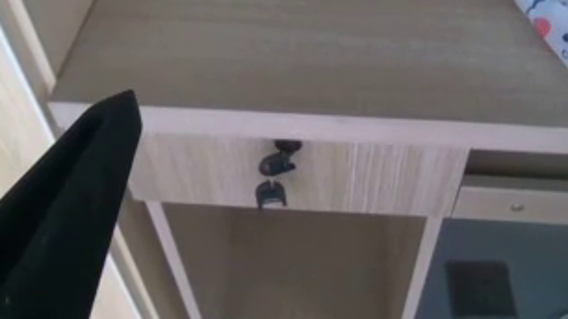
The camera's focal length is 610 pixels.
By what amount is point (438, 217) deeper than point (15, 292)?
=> ~51.0 cm
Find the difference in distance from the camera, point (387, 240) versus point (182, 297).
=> ~24.5 cm
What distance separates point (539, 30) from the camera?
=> ~48.2 cm
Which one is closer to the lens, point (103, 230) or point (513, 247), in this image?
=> point (103, 230)
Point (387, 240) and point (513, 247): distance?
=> ~30.9 cm
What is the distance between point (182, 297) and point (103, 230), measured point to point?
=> ~69.0 cm
